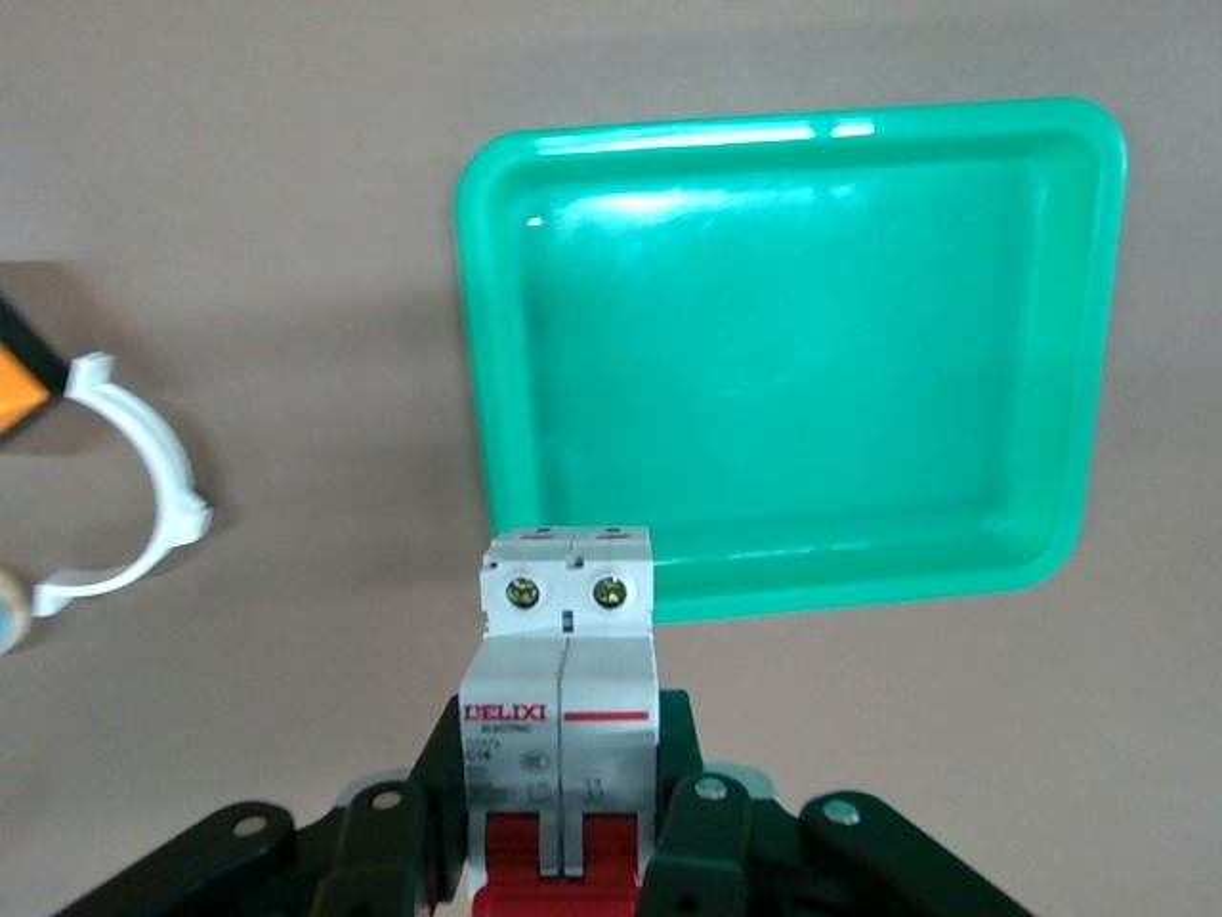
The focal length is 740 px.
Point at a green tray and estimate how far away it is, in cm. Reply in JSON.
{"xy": [795, 344], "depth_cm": 40.9}
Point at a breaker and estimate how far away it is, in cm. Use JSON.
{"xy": [558, 698], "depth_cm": 13.2}
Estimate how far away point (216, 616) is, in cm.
43.3
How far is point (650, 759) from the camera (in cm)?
13.1
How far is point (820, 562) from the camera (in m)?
0.44
